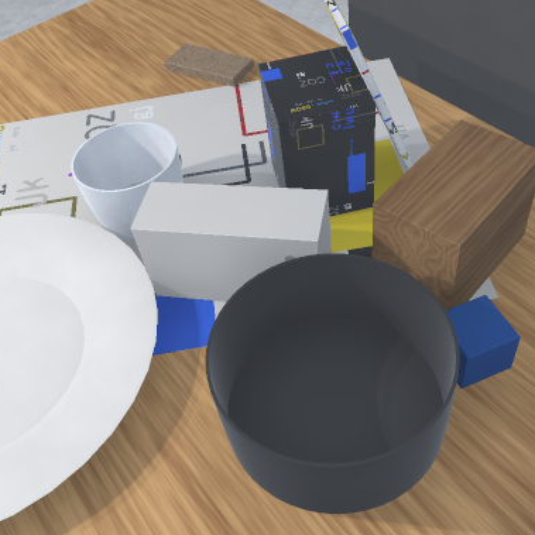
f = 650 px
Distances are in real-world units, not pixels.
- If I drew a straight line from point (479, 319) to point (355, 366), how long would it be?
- ~76 mm
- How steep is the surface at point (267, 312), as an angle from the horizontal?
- ~89 deg
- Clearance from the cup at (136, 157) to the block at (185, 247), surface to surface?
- ~14 mm
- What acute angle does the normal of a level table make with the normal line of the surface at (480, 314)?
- ~0 deg
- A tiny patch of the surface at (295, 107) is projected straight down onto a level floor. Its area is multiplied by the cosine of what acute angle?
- ~0 deg
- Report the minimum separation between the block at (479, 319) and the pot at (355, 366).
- ~6 mm
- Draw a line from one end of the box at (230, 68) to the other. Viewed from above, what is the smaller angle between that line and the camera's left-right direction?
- ~31 deg
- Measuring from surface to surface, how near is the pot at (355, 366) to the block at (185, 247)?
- ~4 mm
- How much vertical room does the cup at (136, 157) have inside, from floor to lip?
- ~51 mm
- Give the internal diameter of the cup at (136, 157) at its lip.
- ~72 mm
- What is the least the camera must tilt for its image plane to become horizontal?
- ~41 deg
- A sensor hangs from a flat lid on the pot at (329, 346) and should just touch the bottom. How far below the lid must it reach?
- ~57 mm
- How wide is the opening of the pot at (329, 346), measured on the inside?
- ~124 mm
